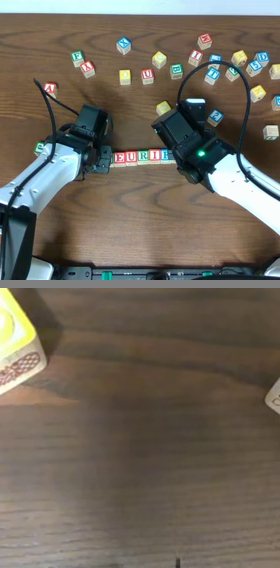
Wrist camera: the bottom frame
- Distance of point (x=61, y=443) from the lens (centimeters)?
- 20.5 cm
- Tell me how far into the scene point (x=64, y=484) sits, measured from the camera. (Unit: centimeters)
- 20.0 cm
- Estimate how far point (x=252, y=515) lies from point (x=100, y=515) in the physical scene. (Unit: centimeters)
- 6.9 cm
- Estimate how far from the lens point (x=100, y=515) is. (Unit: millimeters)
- 197 mm
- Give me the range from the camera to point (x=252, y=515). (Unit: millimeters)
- 201 mm
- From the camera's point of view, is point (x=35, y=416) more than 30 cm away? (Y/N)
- N
